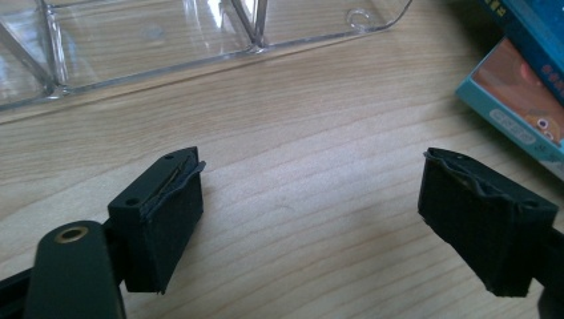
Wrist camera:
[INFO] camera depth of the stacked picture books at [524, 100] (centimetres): 11.9
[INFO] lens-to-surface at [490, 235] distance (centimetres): 6.4
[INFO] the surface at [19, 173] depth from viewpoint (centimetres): 9.8
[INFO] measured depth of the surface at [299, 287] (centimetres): 9.6
